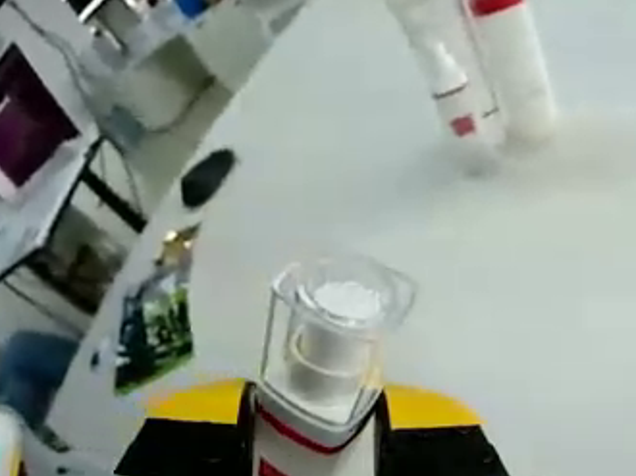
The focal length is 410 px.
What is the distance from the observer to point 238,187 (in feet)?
1.659

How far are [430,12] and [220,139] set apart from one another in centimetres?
47.5

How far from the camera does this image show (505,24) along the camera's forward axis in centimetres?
22.2

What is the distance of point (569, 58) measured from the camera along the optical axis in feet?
1.080

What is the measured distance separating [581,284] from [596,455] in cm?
10.5

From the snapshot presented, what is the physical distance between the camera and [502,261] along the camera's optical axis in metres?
0.254

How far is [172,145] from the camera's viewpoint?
3.107 m

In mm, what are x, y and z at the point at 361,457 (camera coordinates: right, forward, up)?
(26, 219, -132)

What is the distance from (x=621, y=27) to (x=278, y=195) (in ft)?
1.433

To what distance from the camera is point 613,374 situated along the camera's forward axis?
0.168m

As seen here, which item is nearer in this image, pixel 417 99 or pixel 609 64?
pixel 609 64

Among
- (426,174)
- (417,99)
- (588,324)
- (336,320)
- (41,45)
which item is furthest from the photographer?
(41,45)

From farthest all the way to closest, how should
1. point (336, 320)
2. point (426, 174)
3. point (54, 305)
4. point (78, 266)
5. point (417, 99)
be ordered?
point (78, 266) → point (54, 305) → point (417, 99) → point (426, 174) → point (336, 320)

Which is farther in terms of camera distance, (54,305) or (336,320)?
(54,305)

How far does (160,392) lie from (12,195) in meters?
0.665

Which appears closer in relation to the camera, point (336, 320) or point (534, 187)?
point (336, 320)

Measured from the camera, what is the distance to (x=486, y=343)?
0.225 metres

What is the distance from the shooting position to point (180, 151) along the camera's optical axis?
9.635ft

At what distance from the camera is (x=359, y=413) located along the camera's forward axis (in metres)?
0.094

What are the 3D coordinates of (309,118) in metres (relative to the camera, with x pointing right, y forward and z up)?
(-0.011, 0.530, 0.159)

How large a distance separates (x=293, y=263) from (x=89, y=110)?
4.108 meters

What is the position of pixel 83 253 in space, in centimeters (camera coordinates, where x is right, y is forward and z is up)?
(-133.6, 206.8, -11.7)

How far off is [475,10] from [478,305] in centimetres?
19.4
